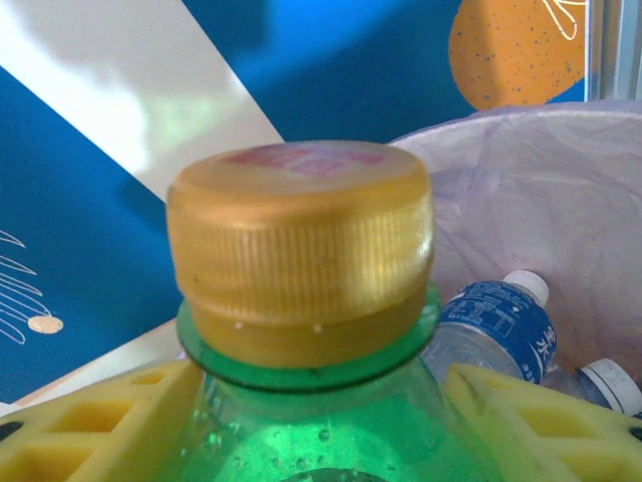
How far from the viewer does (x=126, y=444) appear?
6.0 centimetres

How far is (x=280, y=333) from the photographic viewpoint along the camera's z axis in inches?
2.24

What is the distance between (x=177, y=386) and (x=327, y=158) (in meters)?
0.054

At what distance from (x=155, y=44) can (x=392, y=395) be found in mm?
279

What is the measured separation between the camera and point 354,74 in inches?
11.91

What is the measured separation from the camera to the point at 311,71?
29.5 cm

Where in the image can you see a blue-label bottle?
(497, 323)

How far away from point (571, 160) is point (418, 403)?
0.161 metres

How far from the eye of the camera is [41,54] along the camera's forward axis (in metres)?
0.254

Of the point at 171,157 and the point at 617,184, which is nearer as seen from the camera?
the point at 617,184

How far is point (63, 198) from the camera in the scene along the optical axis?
33.1 cm

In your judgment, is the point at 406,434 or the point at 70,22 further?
the point at 70,22

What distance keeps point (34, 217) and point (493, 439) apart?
39.2cm

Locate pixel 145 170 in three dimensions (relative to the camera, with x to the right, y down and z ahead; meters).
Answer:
(-0.144, -0.059, 0.327)

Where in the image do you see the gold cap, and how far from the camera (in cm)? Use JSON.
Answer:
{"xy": [301, 241], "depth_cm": 5.4}

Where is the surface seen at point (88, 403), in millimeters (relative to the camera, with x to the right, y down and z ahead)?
(-42, 30, 72)

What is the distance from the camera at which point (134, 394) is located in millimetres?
74

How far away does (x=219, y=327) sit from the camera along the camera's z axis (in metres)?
0.060

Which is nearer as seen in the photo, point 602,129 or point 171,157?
point 602,129
